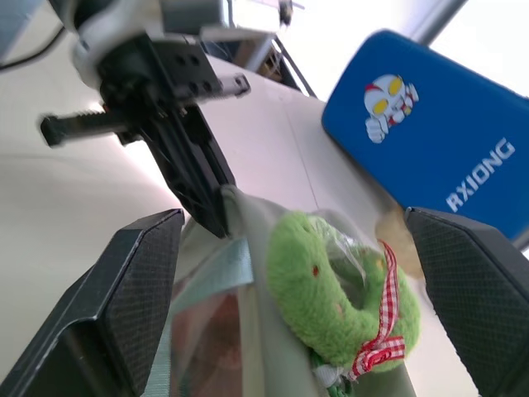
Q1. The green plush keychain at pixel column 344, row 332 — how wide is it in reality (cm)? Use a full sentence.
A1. To fit around the green plush keychain at pixel column 344, row 332, the fingers should spread 6.0 cm.

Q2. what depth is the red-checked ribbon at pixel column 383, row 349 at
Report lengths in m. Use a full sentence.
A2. Along the camera's viewing axis, the red-checked ribbon at pixel column 383, row 349 is 0.106 m out.

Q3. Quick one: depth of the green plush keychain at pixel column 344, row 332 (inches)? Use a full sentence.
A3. Looking through the camera, the green plush keychain at pixel column 344, row 332 is about 4.0 in away.

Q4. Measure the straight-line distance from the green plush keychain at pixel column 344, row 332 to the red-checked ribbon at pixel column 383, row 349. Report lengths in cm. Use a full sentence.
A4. The distance of the green plush keychain at pixel column 344, row 332 from the red-checked ribbon at pixel column 383, row 349 is about 1.5 cm.

